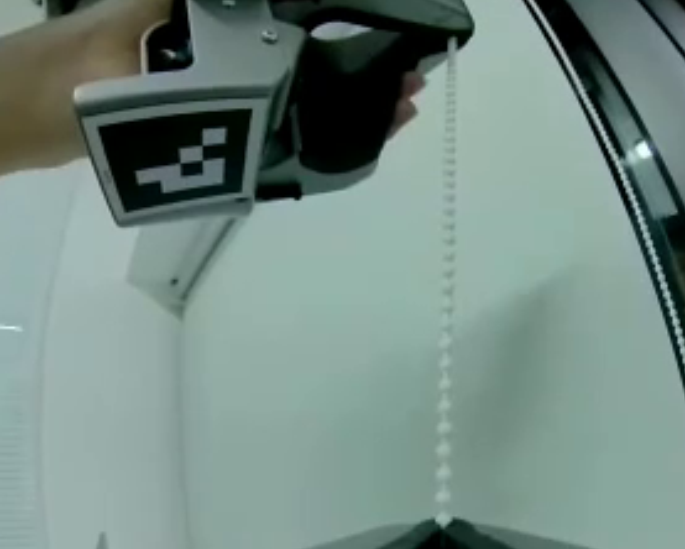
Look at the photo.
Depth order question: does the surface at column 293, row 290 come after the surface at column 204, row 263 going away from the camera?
no
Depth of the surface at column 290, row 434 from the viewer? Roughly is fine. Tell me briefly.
The depth of the surface at column 290, row 434 is 537 mm.
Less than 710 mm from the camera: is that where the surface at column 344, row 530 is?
yes
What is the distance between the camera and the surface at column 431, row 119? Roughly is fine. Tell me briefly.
The distance from the camera to the surface at column 431, row 119 is 416 mm.
